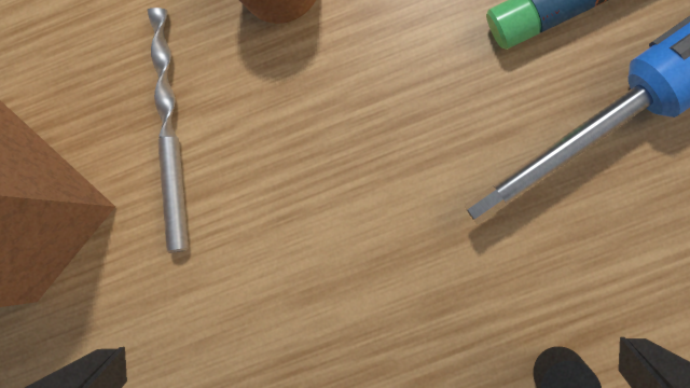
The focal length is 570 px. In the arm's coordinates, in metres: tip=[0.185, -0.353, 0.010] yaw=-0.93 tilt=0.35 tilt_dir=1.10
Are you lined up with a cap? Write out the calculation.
Cap: pixel (563, 370)
Where the gripper would land: (404, 326)
Error right in the picture: about 0.042 m
Error up in the picture: about -0.007 m
Picture right, in the arm's axes = (cos(yaw), sin(yaw)) = (cos(-0.93), sin(-0.93)) = (0.598, -0.802)
Picture up, in the arm's axes = (-sin(yaw), cos(yaw)) = (0.802, 0.598)
Move = error right * picture right + error up * picture up = 0.042 * (0.598, -0.802) + (-0.007) * (0.802, 0.598) = (0.020, -0.038) m
Goal = tip + move = (0.185, -0.353) + (0.020, -0.038) = (0.205, -0.391) m
Length of the move = sqrt(0.020^2 + (-0.038)^2) = 0.043 m
Lined up (within 0.02 m)? 0.043 >= 0.02, so no
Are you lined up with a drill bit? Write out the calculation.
Drill bit: pixel (167, 140)
Where the gripper would land: (404, 326)
Error right in the picture: about -0.073 m
Error up in the picture: about 0.056 m
Picture right, in the arm's axes = (cos(yaw), sin(yaw)) = (cos(-0.93), sin(-0.93)) = (0.598, -0.802)
Picture up, in the arm's axes = (-sin(yaw), cos(yaw)) = (0.802, 0.598)
Move = error right * picture right + error up * picture up = -0.073 * (0.598, -0.802) + 0.056 * (0.802, 0.598) = (0.001, 0.092) m
Goal = tip + move = (0.185, -0.353) + (0.001, 0.092) = (0.186, -0.261) m
Length of the move = sqrt(0.001^2 + 0.092^2) = 0.092 m
Lined up (within 0.02 m)? 0.092 >= 0.02, so no
